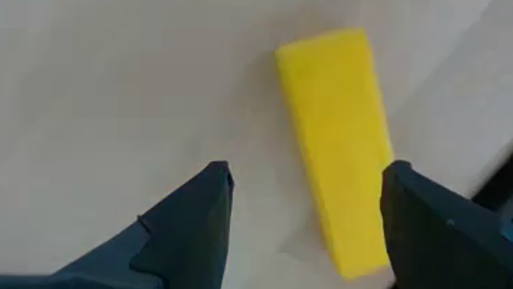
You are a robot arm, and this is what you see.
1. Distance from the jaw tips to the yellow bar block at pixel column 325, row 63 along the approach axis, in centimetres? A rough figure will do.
3 cm
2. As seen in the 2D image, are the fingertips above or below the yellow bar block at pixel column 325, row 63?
Below
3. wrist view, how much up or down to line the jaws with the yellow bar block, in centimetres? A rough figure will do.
Up: 2 cm
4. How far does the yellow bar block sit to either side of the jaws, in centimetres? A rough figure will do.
Right: 1 cm
